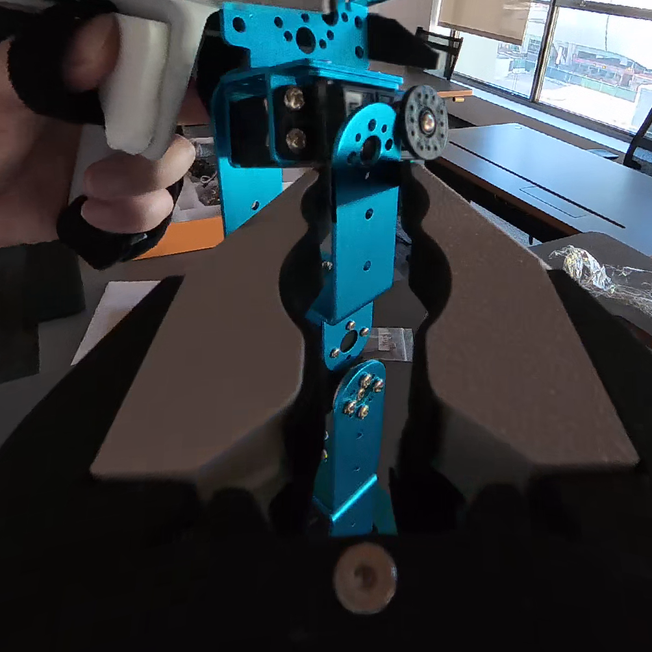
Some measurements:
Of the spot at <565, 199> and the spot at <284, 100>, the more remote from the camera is the spot at <565, 199>.
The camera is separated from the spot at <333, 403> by 18.0 cm.
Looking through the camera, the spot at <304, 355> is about 8.2 cm away.
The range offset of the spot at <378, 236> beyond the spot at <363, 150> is 2.0 cm.
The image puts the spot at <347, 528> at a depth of 22.3 cm.
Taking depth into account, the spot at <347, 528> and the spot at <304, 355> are 15.9 cm apart.
